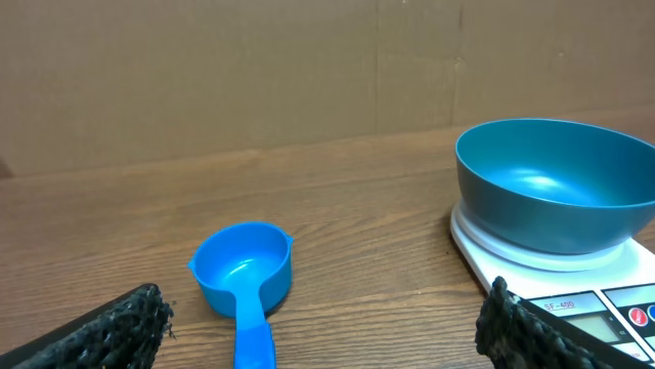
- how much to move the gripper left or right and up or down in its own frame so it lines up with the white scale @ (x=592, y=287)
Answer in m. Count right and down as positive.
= [+0.212, +0.117]
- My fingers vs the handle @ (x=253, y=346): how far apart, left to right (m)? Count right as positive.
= -0.048
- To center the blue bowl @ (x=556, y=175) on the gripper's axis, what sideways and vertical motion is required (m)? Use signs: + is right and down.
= [+0.244, +0.074]
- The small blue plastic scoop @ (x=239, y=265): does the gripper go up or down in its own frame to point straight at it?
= down
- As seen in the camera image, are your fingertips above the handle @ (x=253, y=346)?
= yes
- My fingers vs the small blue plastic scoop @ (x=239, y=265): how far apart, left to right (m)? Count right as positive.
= -0.088
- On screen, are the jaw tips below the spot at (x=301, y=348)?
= no
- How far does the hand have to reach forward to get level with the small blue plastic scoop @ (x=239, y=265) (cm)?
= 19.1
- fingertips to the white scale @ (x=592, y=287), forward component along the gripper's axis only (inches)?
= 5.1
